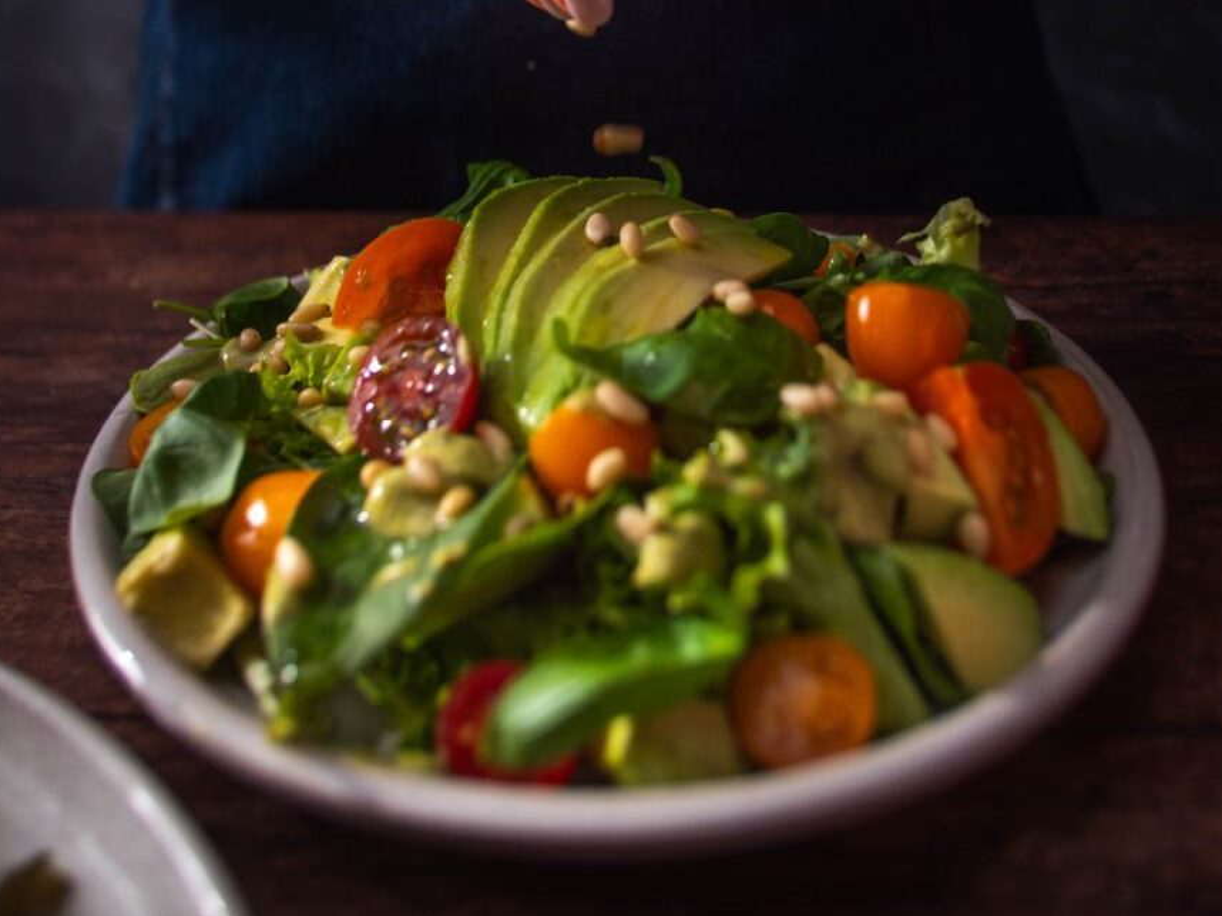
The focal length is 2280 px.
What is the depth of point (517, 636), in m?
0.552
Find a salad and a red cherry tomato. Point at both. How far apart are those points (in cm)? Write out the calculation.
Salad: pixel (604, 487), depth ≈ 56.1 cm
Red cherry tomato: pixel (413, 385), depth ≈ 61.5 cm
Gap in the image plane ≈ 5.7 cm
Depth gap = 61.5 - 56.1 = 5.4 cm
Total distance = √(gap in the image plane² + depth gap²) = √(5.7² + 5.4²) = 7.9 cm
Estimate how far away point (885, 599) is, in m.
0.548
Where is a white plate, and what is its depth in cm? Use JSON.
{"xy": [658, 812], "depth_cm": 49.5}
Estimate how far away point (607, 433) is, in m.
0.571
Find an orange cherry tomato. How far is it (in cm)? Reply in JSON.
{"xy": [999, 458], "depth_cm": 57.0}
